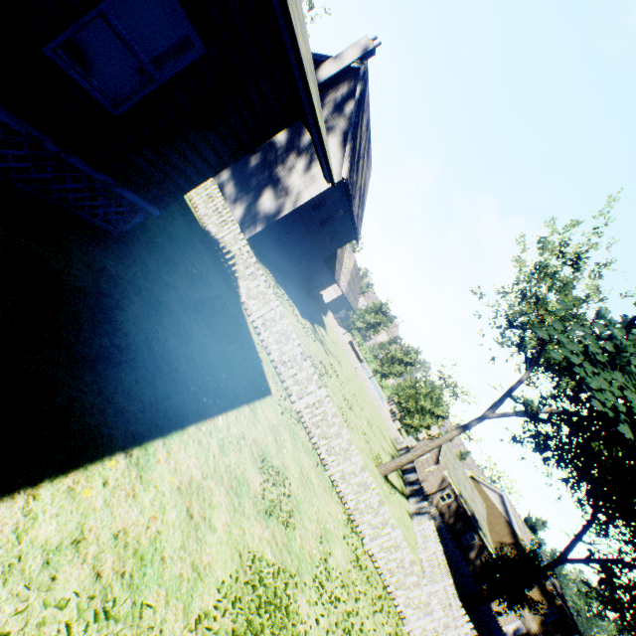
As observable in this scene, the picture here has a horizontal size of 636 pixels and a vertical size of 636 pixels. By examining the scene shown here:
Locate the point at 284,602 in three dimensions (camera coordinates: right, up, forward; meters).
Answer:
(-0.56, -4.81, 5.38)

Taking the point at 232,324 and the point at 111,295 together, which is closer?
the point at 111,295

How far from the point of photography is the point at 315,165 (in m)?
18.9

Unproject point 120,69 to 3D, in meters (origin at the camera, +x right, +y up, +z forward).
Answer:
(-4.39, 5.54, 7.08)

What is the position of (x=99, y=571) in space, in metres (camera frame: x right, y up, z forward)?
(-2.21, -2.58, 3.23)

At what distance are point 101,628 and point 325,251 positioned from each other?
26.2 metres

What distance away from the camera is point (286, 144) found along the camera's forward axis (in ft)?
63.8

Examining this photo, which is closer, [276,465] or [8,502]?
[8,502]

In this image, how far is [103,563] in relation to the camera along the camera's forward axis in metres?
3.30

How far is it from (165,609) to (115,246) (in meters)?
6.06

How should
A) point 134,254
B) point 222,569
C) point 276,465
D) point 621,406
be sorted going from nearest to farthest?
point 222,569 → point 134,254 → point 276,465 → point 621,406

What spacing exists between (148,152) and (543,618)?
5426 centimetres

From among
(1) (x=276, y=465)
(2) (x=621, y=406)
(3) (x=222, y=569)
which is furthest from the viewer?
(2) (x=621, y=406)

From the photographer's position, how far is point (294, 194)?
19000 mm

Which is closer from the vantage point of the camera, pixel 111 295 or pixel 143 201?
pixel 111 295

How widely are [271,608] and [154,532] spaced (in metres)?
2.56

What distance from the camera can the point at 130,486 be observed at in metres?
4.02

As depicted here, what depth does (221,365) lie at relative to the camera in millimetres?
7941

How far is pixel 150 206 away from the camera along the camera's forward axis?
632 cm

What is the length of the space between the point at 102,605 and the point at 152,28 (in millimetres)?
10145

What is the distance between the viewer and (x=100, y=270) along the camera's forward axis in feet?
18.6

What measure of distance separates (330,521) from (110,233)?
913 centimetres

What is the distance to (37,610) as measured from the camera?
2.67 metres
